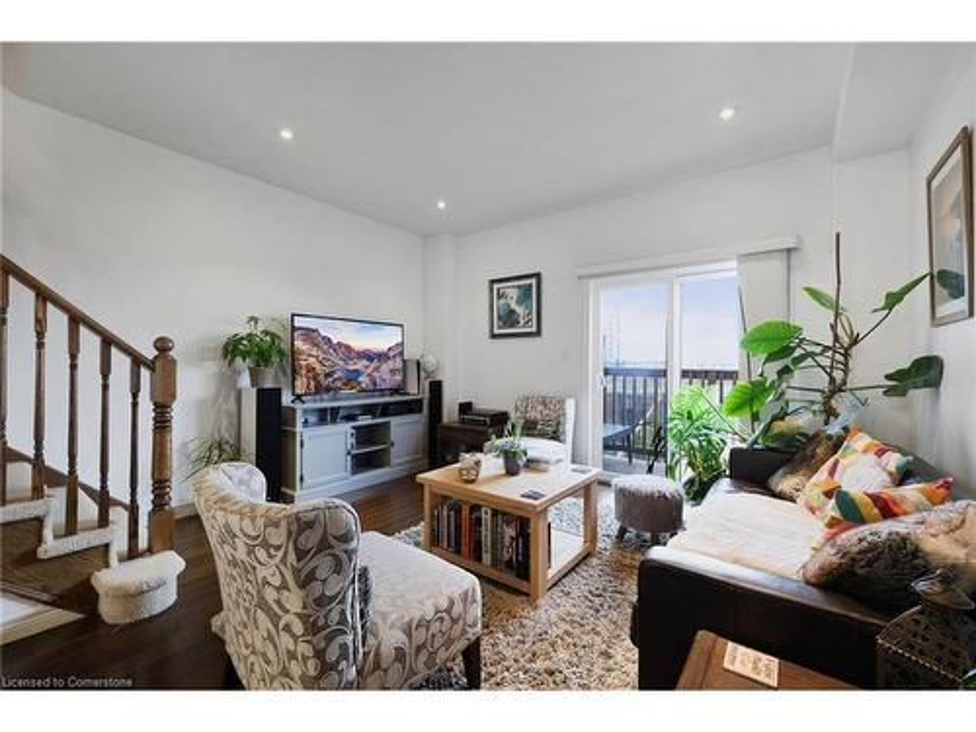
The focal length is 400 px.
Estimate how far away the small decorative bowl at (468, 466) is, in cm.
223.6
